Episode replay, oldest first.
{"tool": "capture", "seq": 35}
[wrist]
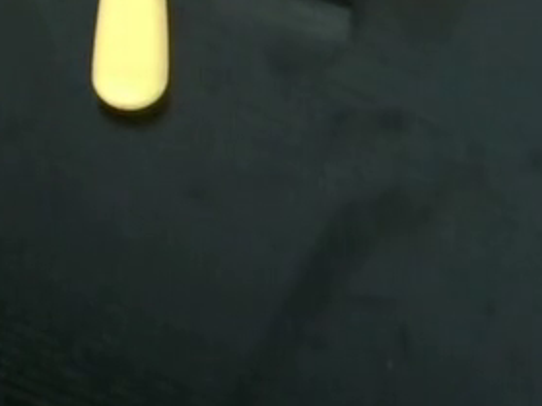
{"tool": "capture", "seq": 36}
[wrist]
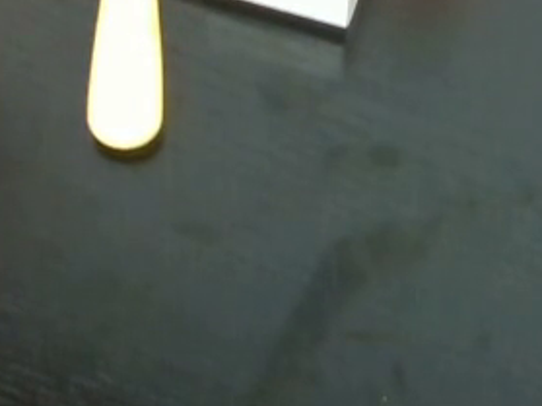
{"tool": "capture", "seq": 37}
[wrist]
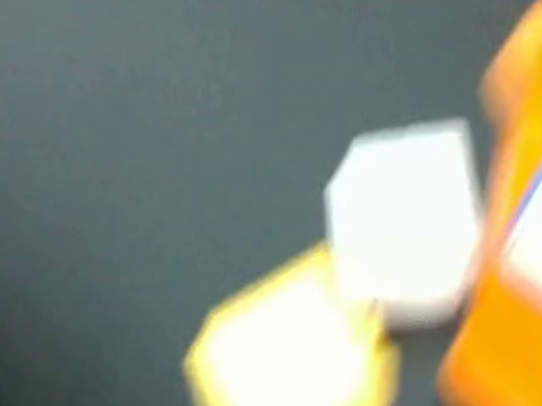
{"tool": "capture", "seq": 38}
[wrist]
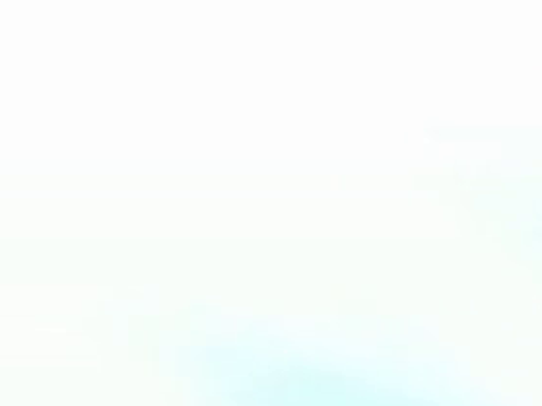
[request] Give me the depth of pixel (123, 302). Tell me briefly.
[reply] About 329 mm from the camera.
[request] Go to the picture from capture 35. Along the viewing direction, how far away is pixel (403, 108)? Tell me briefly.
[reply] Its depth is about 391 mm.
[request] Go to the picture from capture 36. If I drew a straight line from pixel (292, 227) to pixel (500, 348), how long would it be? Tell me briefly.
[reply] Roughly 76 mm in a straight line.
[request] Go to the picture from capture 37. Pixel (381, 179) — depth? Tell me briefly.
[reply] Depth: 339 mm.
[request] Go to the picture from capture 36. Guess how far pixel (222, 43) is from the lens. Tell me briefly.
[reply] Close to 410 mm.
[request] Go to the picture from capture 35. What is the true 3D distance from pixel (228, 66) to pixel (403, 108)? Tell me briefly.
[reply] It comes to 59 mm.
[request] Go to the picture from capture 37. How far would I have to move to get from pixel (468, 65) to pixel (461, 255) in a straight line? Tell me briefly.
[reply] Straight line: 80 mm.
